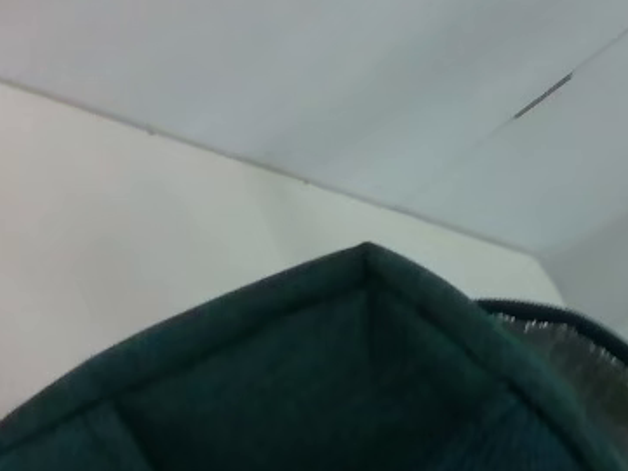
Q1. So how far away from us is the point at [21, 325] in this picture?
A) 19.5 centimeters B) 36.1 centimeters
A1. B)

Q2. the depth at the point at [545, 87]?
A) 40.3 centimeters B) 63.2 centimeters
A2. B)

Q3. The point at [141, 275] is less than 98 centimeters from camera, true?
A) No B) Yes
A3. B)

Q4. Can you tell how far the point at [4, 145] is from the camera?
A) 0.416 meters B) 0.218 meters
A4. A)

